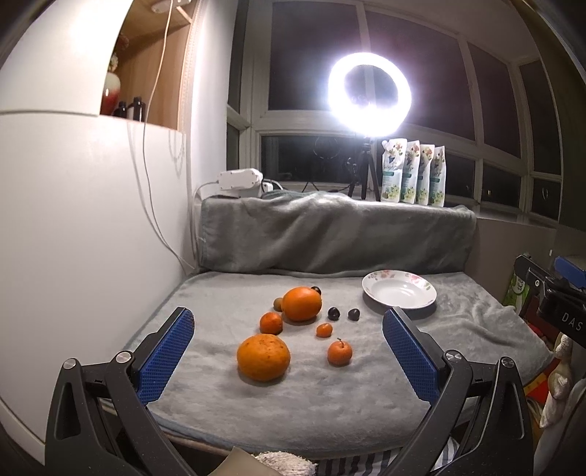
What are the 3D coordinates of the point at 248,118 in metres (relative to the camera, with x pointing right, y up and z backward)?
(-0.232, 0.721, -1.151)

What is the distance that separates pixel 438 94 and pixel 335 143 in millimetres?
893

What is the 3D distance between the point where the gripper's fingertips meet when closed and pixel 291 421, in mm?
188

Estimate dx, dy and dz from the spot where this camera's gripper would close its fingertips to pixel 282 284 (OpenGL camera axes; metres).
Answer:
(-0.015, -0.066, -0.416)

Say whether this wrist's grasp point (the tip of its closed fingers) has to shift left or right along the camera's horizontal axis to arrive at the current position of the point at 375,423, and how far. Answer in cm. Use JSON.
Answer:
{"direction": "right", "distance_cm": 10.3}

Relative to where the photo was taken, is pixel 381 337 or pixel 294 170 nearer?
pixel 381 337

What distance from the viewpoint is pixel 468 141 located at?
3.596ft

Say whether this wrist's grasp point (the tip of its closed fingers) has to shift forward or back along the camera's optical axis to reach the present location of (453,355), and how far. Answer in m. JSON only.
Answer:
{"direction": "back", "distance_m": 0.069}

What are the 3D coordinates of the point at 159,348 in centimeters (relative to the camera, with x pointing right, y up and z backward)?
(-5.1, -4.2, -7.1)

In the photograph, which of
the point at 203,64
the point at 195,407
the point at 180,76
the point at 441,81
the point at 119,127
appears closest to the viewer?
the point at 195,407

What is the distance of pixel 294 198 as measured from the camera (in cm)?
56.6

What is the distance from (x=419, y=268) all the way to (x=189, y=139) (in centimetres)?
75.0

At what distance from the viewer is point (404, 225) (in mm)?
549

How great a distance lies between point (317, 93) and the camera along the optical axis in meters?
1.128

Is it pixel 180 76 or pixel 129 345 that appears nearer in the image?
pixel 129 345

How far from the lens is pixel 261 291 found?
0.513 m

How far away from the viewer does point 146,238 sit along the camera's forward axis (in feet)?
1.297

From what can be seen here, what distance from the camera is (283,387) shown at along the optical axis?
255mm

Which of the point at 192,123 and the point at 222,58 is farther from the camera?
the point at 222,58

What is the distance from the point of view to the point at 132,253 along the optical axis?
350mm

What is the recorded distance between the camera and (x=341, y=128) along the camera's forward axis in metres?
1.175

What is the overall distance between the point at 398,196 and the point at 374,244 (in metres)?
0.254

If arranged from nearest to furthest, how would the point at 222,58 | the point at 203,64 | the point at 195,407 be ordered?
the point at 195,407
the point at 203,64
the point at 222,58

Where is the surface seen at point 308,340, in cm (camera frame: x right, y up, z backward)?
(3.2, -16.4, -35.3)

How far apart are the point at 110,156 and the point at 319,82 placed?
127.6cm

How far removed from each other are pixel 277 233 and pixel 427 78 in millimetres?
1553

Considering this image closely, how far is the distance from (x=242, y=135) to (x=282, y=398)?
4.156ft
